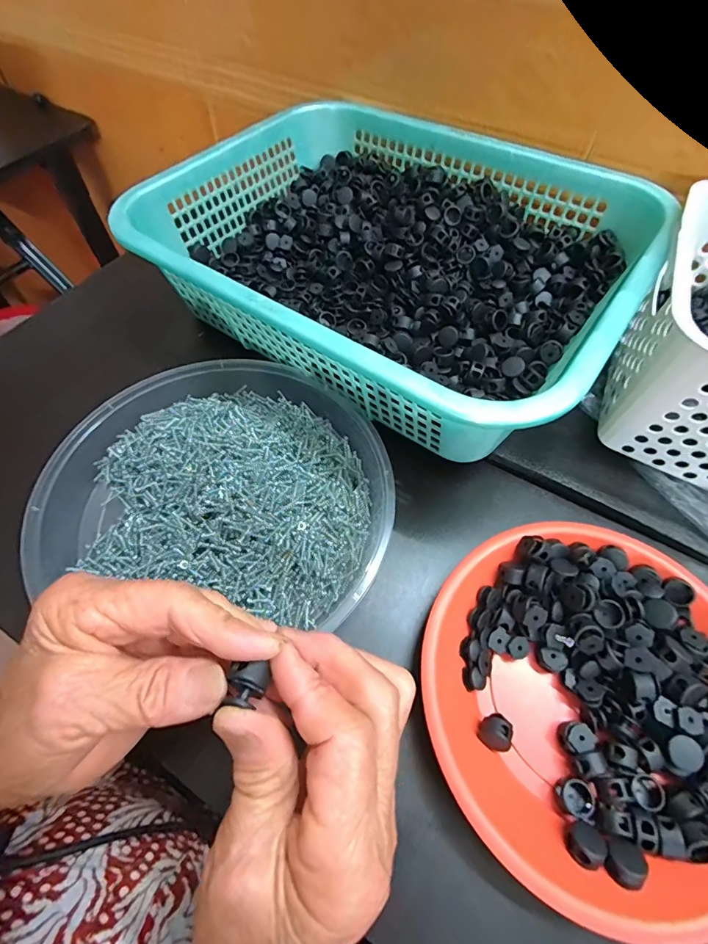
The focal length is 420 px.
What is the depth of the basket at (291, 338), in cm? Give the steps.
Edges: (151, 177), (577, 405)
Real size ≈ 42.1 cm
Size in pixels = sqrt((577 - 151)^2 + (405 - 177)^2) = 483 px
Distance = focal length * real size / size in pixels = 420 * 42.1 / 483 = 36.6 cm
